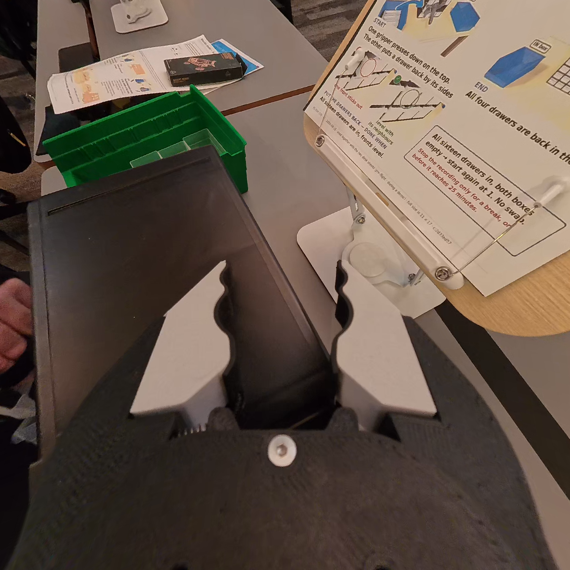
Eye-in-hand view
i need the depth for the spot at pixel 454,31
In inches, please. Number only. 7.9
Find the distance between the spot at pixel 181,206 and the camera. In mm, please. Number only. 184
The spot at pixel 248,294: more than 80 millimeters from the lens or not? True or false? True.
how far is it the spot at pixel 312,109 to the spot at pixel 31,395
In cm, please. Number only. 45.7
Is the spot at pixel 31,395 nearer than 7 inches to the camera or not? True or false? False.
